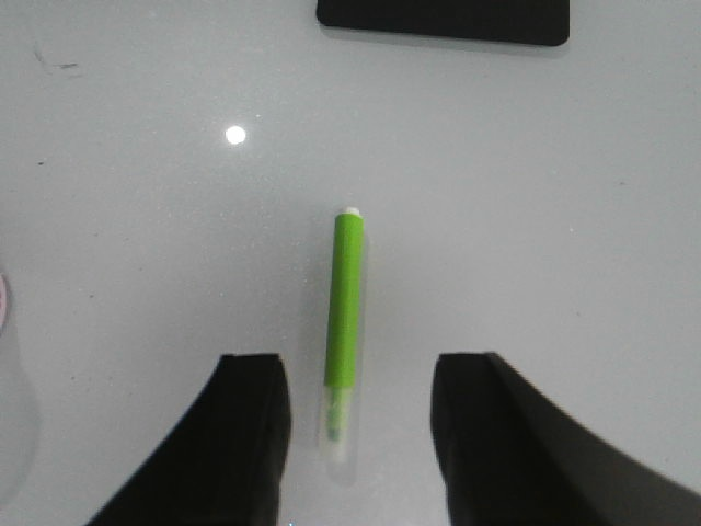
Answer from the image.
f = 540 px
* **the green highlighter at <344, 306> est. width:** 16 mm
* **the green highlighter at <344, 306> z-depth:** 293 mm
